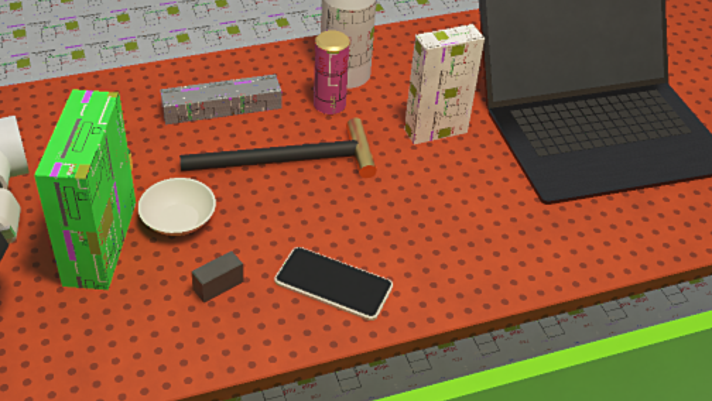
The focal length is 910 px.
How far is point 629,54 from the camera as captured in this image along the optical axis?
5.009ft

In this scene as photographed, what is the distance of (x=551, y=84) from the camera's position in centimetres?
150.2

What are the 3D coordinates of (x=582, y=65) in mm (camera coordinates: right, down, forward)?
(373, -223, 1509)

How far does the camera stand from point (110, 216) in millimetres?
1171

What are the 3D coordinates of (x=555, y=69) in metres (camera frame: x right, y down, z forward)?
(0.327, -0.215, 1.498)

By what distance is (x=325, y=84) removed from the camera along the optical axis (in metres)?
1.42

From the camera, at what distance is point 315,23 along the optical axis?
2831mm

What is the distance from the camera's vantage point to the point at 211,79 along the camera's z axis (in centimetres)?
151.7

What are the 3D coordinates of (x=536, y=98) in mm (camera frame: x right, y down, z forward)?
(295, -168, 1500)

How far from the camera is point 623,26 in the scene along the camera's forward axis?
4.966 ft

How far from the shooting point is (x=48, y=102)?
1.45 m

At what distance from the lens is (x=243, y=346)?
1.14 m

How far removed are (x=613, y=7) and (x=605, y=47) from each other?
6.6 cm
